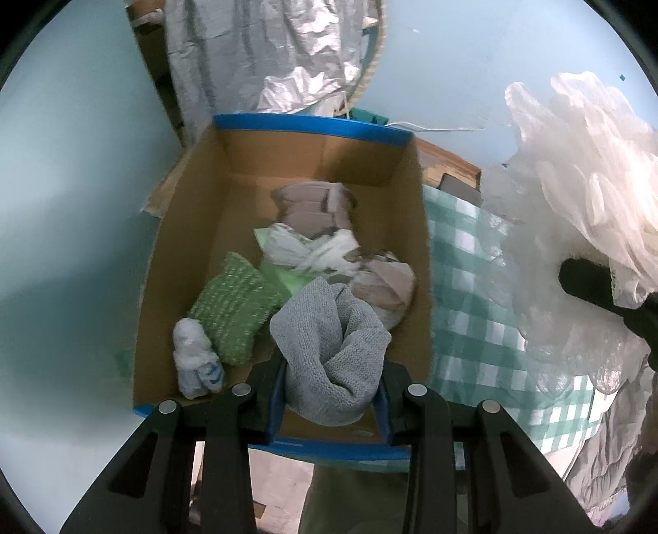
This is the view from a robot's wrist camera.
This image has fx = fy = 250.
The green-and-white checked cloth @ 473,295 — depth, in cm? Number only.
30.1
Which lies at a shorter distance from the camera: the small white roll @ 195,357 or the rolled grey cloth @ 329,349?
rolled grey cloth
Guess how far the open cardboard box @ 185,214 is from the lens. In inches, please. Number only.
8.5
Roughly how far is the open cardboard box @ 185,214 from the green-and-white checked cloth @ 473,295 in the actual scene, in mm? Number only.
360
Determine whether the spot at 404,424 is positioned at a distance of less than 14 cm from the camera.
Yes
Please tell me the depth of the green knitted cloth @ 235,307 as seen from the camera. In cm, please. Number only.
22.2
